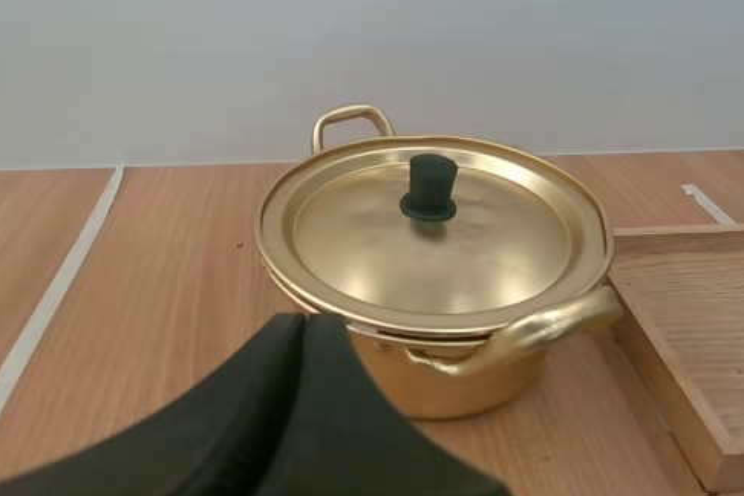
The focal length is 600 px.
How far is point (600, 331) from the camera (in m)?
0.329
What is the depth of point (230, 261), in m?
0.383
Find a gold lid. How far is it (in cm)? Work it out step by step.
Position in the image: (525, 242)
Endpoints: (273, 189), (598, 283)
Size in the image = √((598 - 273)² + (283 - 189)²) = 338 px
True size ≈ 16.5 cm
Distance from the camera = focal length · true size / size in the image = 600 · 16.5 / 338 = 29.3 cm
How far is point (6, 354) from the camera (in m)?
0.311
